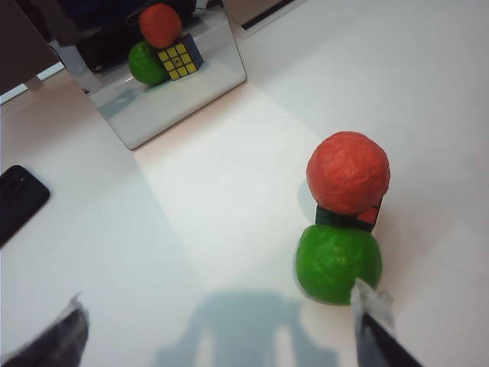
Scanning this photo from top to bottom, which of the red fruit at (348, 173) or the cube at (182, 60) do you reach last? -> the red fruit
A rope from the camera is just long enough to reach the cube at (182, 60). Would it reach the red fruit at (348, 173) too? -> yes
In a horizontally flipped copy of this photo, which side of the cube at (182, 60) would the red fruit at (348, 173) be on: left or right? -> left
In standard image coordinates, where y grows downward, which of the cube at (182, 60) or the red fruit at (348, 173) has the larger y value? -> the red fruit
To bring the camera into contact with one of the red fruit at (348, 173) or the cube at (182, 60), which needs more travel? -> the cube
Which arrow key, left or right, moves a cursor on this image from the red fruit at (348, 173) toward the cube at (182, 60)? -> left
